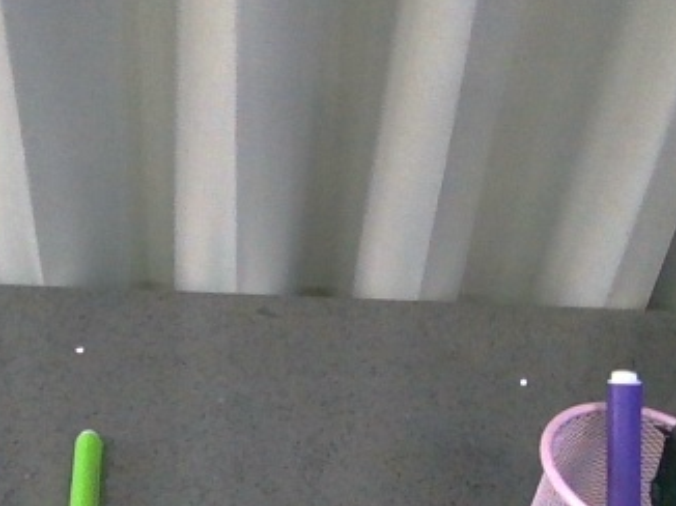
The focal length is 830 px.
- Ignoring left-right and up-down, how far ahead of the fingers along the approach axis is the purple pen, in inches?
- 8.9 inches
